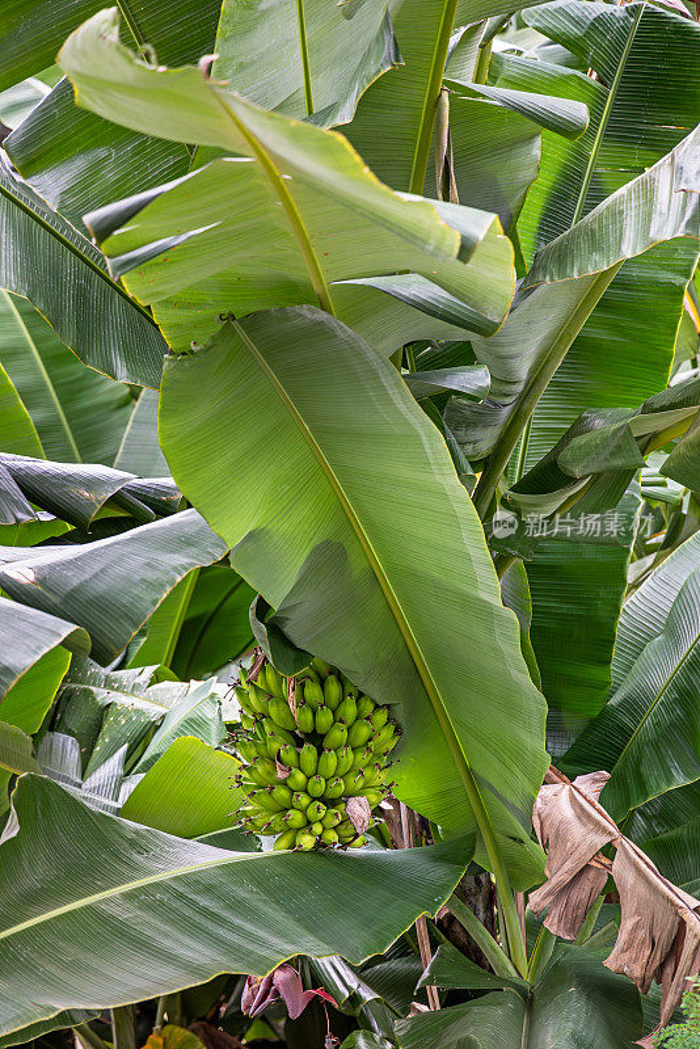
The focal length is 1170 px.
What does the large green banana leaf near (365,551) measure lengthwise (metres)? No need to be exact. About 1.28 metres.
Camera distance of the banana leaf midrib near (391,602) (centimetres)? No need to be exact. About 255 centimetres.
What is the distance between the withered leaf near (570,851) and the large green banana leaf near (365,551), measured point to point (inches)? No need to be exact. About 31 inches.
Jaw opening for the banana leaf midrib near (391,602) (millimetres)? About 20 millimetres.
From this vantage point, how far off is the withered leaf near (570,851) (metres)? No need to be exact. About 2.55 metres.
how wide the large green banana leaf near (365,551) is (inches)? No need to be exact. About 18 inches.
